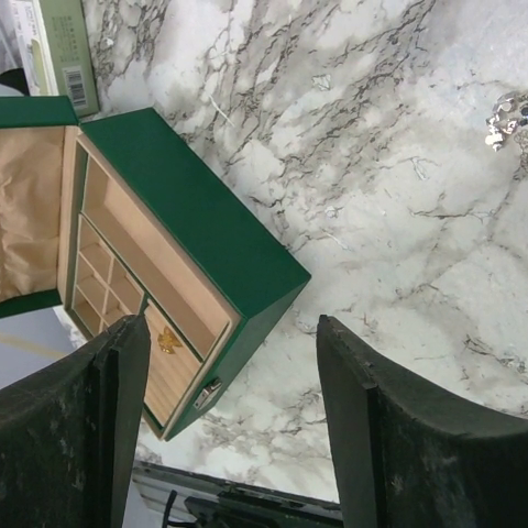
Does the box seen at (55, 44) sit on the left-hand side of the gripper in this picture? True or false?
true
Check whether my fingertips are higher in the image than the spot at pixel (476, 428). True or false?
True.
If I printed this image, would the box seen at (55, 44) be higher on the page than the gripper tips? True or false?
True.
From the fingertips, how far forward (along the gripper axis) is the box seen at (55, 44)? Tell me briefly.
The axial distance from the jaws to the box seen at (55, 44) is 27.2 cm.
